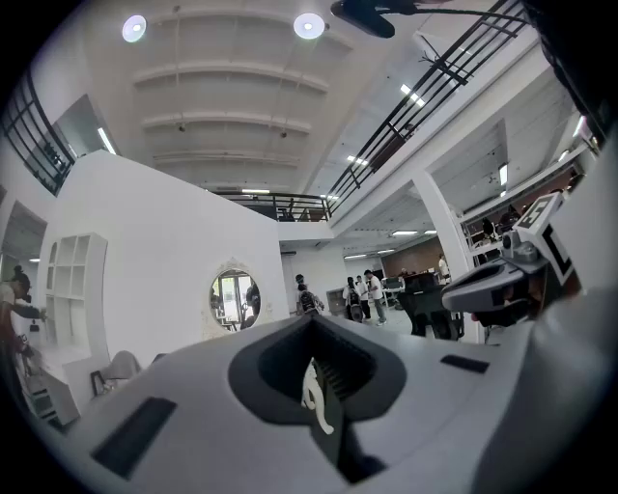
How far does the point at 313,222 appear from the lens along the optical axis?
3.70 m

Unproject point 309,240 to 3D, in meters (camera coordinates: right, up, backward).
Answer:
(-0.017, 0.115, -3.624)

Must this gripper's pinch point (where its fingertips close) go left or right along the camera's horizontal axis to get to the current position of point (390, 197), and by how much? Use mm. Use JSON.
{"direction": "right", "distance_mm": 1367}

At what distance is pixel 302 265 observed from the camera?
14.174ft

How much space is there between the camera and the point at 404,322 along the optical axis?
316.7 centimetres

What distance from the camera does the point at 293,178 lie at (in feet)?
19.84

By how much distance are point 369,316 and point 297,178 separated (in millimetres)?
5854

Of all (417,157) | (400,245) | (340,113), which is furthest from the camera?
(400,245)

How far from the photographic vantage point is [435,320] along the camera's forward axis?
39.30 inches

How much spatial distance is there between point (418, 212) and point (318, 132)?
4.00 m

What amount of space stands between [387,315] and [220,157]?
789.5cm

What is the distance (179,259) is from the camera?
3.558 ft

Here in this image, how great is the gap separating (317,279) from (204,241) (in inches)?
139.52

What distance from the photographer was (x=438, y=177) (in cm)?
187.5

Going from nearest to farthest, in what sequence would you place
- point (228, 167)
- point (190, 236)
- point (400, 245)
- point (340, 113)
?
point (190, 236), point (340, 113), point (228, 167), point (400, 245)

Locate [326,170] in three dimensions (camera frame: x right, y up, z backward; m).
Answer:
(0.644, 2.901, -5.241)

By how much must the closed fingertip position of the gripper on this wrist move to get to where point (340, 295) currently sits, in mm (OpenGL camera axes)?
(952, -1554, -4334)

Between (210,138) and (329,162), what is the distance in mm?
4282

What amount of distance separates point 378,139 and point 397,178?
147.5cm

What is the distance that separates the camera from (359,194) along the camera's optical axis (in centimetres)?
289.0

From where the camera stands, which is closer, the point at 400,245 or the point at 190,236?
the point at 190,236

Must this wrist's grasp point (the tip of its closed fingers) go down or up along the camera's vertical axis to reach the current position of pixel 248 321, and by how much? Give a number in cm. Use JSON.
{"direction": "down", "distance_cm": 63.9}

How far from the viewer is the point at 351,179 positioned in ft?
11.27

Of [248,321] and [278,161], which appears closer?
[248,321]

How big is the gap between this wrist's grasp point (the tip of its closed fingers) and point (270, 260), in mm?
1404

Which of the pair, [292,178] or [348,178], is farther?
[292,178]

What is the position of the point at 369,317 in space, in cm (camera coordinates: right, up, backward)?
(202.8, -249.7, -450.2)
